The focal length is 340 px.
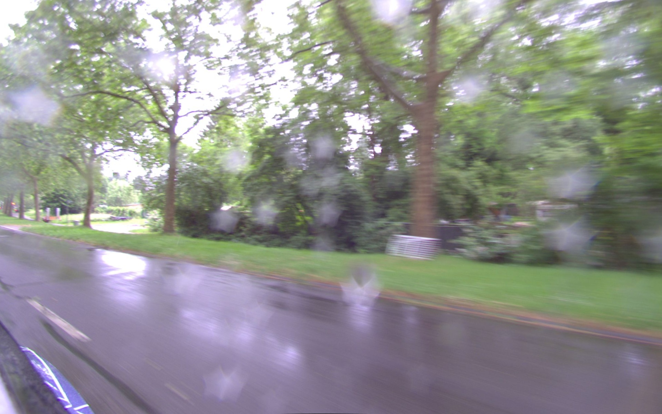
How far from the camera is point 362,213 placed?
18.0m

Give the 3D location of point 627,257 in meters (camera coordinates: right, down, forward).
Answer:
(9.56, 1.58, 10.89)

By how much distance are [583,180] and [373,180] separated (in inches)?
467

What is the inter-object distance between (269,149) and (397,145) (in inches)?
331

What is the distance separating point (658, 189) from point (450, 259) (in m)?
8.14

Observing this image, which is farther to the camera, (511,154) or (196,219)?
(511,154)

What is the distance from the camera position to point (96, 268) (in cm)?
894

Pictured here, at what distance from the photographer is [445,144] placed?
97.7 feet

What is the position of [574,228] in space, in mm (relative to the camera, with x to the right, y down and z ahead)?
(8466, 766, 11713)

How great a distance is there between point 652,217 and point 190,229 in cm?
2718

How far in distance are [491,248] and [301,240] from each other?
31.2 ft

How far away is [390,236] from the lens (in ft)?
55.6

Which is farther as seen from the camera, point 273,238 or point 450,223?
point 450,223

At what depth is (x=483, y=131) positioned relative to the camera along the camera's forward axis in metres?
26.5

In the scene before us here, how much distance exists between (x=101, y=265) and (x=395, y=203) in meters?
14.3

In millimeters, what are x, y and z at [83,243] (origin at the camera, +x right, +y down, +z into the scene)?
(-11433, 1705, 16208)

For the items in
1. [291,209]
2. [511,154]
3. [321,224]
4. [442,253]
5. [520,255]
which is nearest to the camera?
[442,253]

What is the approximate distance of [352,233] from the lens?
56.4 ft

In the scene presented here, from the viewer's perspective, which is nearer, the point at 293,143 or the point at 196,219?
the point at 293,143

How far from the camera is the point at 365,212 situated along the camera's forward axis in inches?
697

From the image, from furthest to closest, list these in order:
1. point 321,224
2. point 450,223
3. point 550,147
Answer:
point 450,223
point 550,147
point 321,224

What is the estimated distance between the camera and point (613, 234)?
413 inches

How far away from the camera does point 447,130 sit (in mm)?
29585
